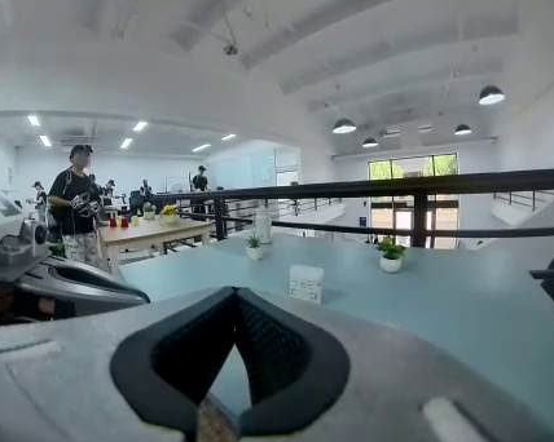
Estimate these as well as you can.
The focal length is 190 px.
How much farther point (124, 92) is than point (185, 251) from the camera: 1.03 m.
In this image, the depth of point (357, 157) is roughly 6.25 m.
Of point (209, 279) and point (144, 23), the one in front from the camera's view is point (209, 279).
The image puts point (238, 23) at a depth of 2.17 m.
